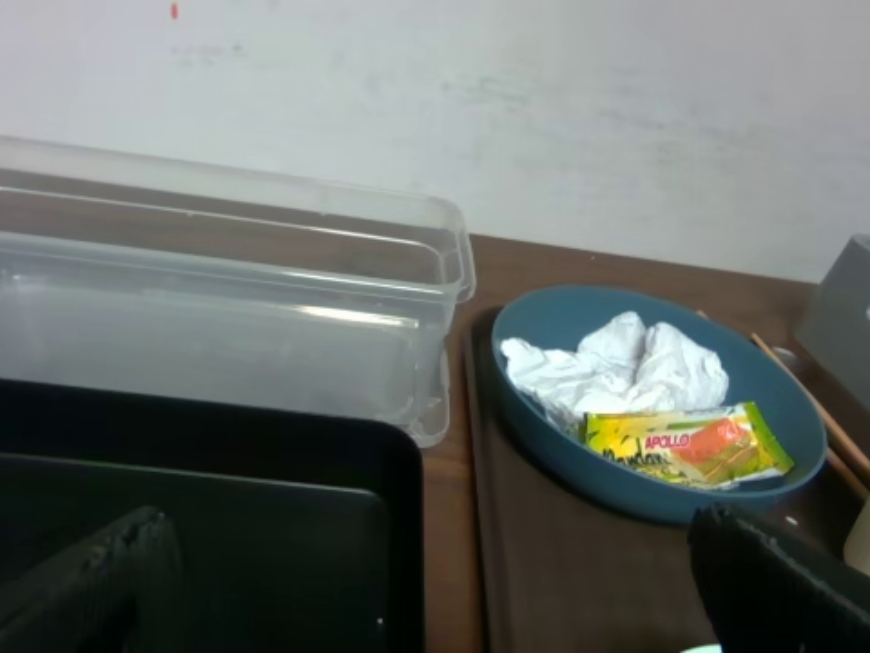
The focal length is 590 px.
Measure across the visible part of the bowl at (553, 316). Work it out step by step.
Real size ~ 19.1 cm
Opposite edges: (495, 356), (820, 464)
Size in pixels = sqrt((820 - 495)**2 + (464 - 356)**2) = 342 px
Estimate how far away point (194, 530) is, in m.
0.27
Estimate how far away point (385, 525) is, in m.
0.29
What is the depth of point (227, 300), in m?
0.29
